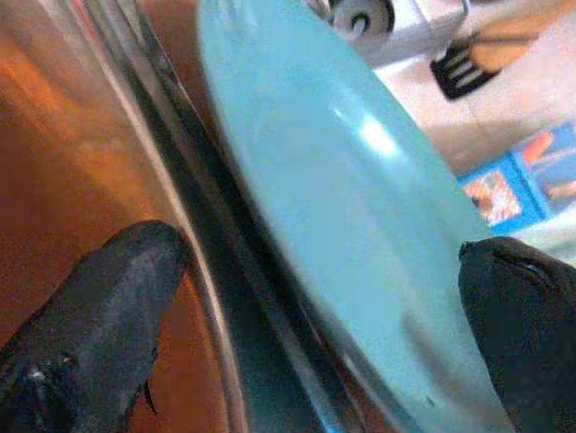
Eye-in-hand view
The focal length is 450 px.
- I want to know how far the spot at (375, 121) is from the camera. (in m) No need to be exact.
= 0.23
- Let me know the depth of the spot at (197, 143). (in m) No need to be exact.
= 0.13
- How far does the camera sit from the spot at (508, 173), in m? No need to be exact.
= 0.51
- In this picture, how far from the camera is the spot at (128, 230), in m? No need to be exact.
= 0.09
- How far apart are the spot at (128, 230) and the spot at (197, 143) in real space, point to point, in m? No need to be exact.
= 0.05
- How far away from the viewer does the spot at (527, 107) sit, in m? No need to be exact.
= 0.58
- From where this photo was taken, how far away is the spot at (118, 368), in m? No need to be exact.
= 0.07
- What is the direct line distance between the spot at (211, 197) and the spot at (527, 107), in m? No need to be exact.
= 0.58
